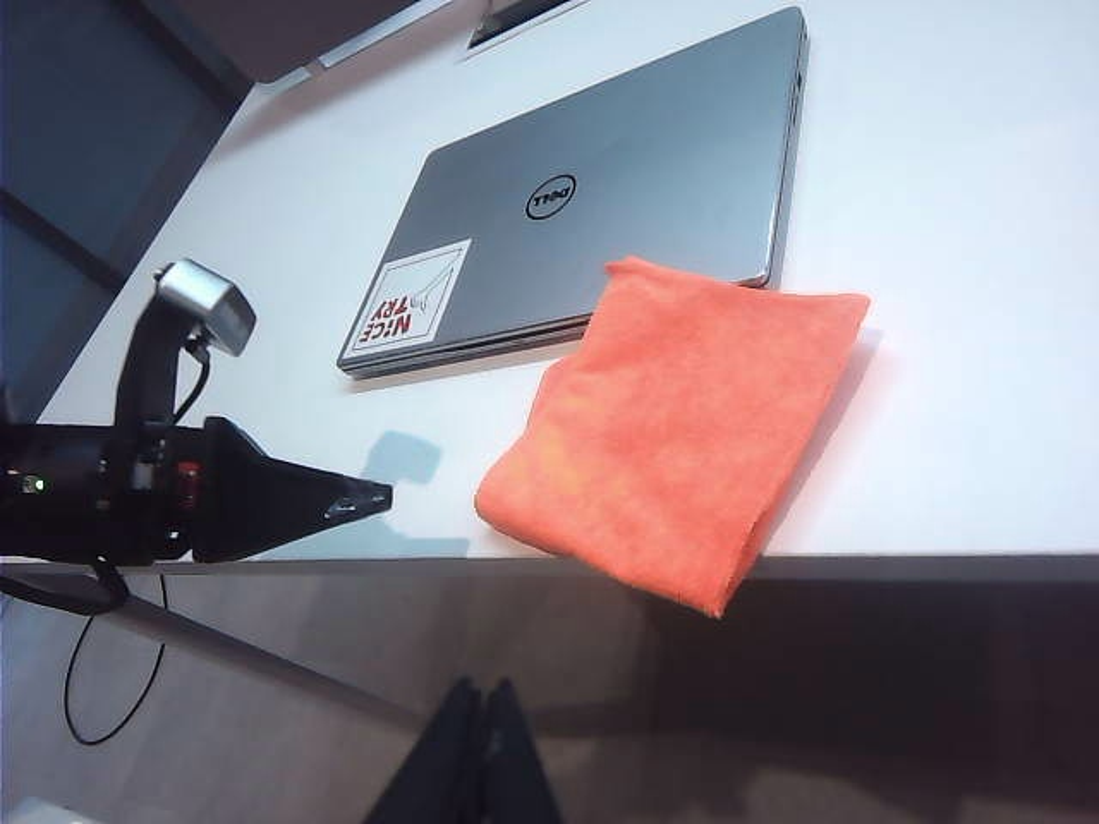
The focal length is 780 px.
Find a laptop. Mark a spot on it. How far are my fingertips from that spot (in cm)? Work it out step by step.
Where the fingertips would meet: pixel (486, 713), depth ≈ 9.6 cm
Laptop: pixel (661, 163), depth ≈ 48.3 cm
Forward = object depth - fingertip depth = 48.3 - 9.6 = 38.7 cm
Right of the fingertips ≈ 7.2 cm
Down from the fingertips ≈ -18.9 cm
Total distance = √(forward² + right² + down²) = √(38.7² + 7.2² + (-18.9)²) = 43.7 cm
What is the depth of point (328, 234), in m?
0.752
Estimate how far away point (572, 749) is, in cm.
119.6
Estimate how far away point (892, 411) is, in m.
0.328
